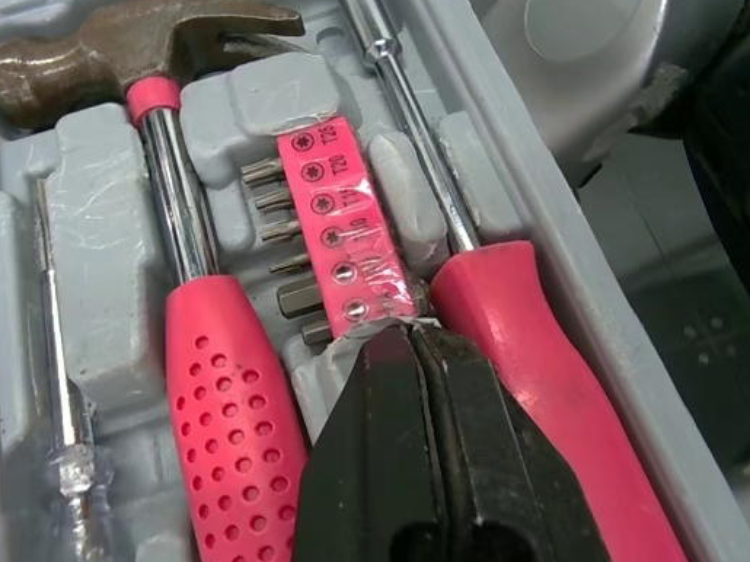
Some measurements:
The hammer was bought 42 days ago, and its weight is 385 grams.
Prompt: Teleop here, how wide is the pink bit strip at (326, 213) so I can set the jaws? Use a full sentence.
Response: The pink bit strip at (326, 213) is approximately 0.015 meters in width.

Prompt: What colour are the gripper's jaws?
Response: black

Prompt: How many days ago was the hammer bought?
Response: 42 days ago

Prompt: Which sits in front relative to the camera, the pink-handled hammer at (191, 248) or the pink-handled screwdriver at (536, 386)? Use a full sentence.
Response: Of the pink-handled hammer at (191, 248) and the pink-handled screwdriver at (536, 386), nearest the camera position is the pink-handled screwdriver.

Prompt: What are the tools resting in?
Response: a grey moulded plastic tool case

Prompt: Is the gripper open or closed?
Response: The gripper looks closed, with its jaws together.

